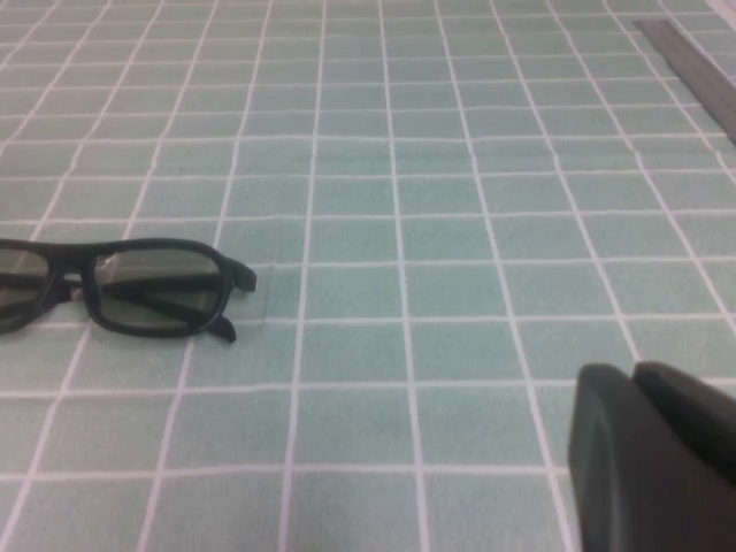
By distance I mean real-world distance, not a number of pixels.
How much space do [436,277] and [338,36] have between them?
34.1 cm

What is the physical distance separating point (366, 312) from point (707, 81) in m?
0.391

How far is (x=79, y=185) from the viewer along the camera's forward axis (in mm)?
443

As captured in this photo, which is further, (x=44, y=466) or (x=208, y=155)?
(x=208, y=155)

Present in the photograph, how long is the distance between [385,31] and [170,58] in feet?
0.632

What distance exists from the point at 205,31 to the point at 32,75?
153 mm

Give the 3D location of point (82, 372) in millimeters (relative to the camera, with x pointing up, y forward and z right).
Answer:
(-38, 325, -131)

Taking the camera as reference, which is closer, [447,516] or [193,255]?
[447,516]

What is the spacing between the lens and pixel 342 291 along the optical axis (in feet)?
1.208

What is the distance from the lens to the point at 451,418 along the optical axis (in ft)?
1.001

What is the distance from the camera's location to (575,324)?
0.351 m

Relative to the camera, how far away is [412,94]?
544 millimetres

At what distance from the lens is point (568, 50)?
0.608 metres

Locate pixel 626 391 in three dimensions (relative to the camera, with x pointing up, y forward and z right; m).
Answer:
(-0.014, 0.097, 0.036)

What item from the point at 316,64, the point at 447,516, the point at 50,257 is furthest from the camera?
the point at 316,64

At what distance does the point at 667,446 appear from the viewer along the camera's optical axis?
0.244 feet

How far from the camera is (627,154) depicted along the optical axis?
0.478 meters

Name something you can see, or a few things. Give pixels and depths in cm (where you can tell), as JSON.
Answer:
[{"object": "glasses", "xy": [116, 283]}, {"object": "grey strip", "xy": [697, 69], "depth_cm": 58.2}]
